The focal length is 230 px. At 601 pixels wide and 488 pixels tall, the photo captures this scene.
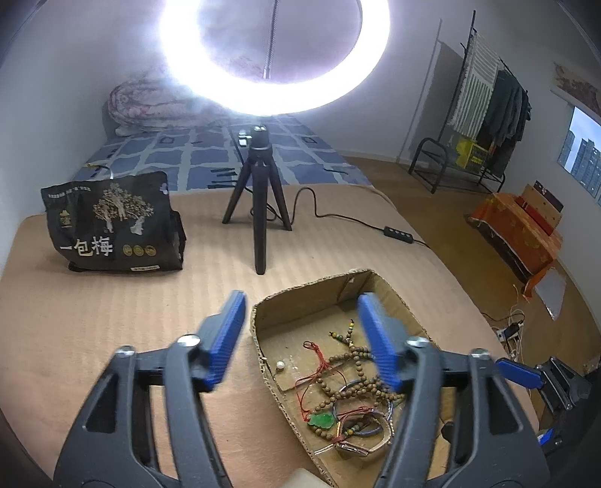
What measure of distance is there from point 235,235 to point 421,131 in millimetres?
2198

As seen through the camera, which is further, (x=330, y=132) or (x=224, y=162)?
(x=330, y=132)

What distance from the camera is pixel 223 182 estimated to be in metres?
0.544

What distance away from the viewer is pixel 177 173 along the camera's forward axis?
542 millimetres

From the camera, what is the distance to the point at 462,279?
3.058ft

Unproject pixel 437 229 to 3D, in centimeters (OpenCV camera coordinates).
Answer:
(82.0, -4.6, 122.6)

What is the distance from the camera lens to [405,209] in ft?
4.360

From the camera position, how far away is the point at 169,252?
0.922 ft

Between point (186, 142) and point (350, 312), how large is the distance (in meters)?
0.790

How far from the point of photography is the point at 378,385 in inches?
8.49

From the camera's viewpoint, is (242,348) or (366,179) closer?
(242,348)

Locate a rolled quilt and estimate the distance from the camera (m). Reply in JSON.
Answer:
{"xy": [150, 109], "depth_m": 0.719}

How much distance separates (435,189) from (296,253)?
66.40 inches

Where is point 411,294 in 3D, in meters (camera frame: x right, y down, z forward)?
(0.187, 0.098, 0.354)

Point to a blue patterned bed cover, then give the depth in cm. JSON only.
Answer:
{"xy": [210, 158], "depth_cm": 64.8}

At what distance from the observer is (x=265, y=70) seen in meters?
0.214

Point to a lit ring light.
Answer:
[274,56]

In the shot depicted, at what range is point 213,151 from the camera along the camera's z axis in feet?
2.269

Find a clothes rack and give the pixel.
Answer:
[484, 113]

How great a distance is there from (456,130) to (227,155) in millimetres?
1798

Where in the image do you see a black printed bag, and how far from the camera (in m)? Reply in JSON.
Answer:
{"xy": [112, 222], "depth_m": 0.236}

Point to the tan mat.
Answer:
(94, 319)
